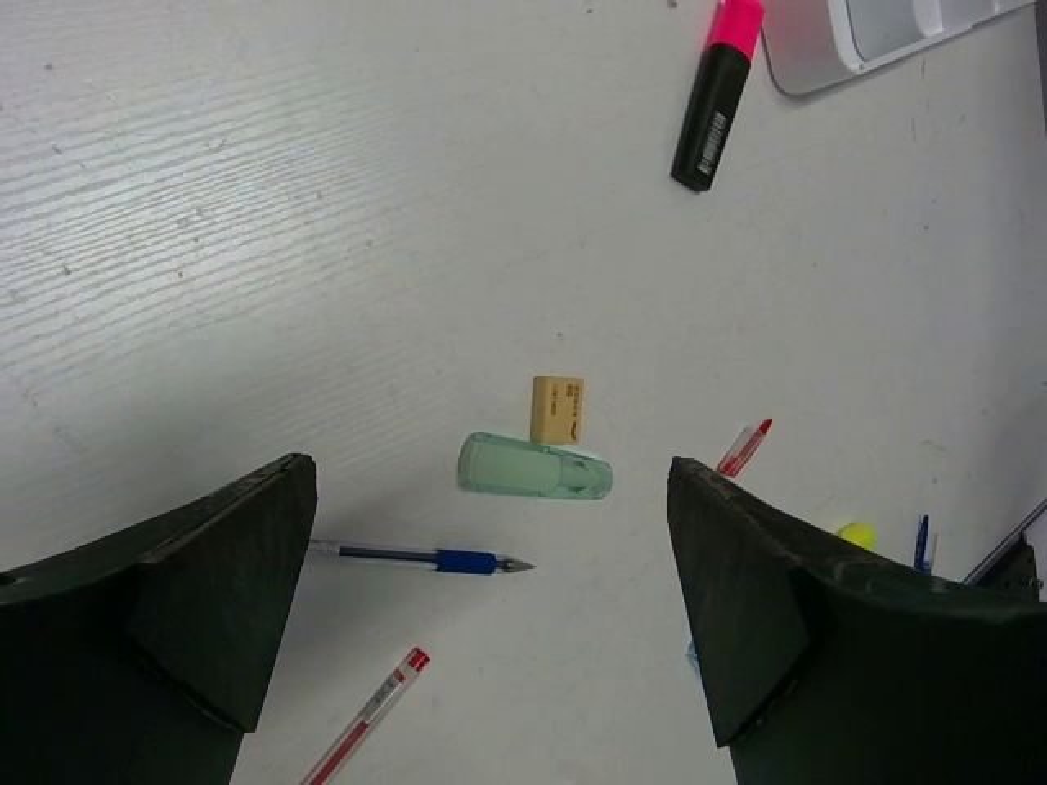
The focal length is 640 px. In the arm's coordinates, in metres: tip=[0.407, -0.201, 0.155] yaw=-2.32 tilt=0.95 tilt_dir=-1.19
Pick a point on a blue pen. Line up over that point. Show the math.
Blue pen: pixel (445, 560)
Where the gripper would land: (332, 422)
Gap right in the picture ≈ 0.050 m
Gap up in the picture ≈ -0.065 m
Picture right, in the arm's axes = (cos(yaw), sin(yaw)) = (cos(-2.32), sin(-2.32)) = (-0.681, -0.732)
Picture up, in the arm's axes = (-sin(yaw), cos(yaw)) = (0.732, -0.681)
Move = gap right × picture right + gap up × picture up = 0.050 × (-0.681, -0.732) + (-0.065) × (0.732, -0.681) = (-0.082, 0.008) m
Goal = tip + move = (0.407, -0.201) + (-0.082, 0.008) = (0.325, -0.193) m
Length of the move = √((-0.082)² + 0.008²) = 0.082 m
Lined up before moving (within 0.02 m)? 0.082 ≥ 0.02, so no
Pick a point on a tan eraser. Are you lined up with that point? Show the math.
Tan eraser: pixel (558, 393)
Where the gripper would land: (332, 422)
Gap right in the picture ≈ 0.105 m
Gap up in the picture ≈ 0.010 m
Picture right, in the arm's axes = (cos(yaw), sin(yaw)) = (cos(-2.32), sin(-2.32)) = (-0.681, -0.732)
Picture up, in the arm's axes = (-sin(yaw), cos(yaw)) = (0.732, -0.681)
Move = gap right × picture right + gap up × picture up = 0.105 × (-0.681, -0.732) + 0.010 × (0.732, -0.681) = (-0.064, -0.084) m
Goal = tip + move = (0.407, -0.201) + (-0.064, -0.084) = (0.343, -0.285) m
Length of the move = √((-0.064)² + (-0.084)²) = 0.106 m
Lined up (within 0.02 m)? 0.106 ≥ 0.02, so no
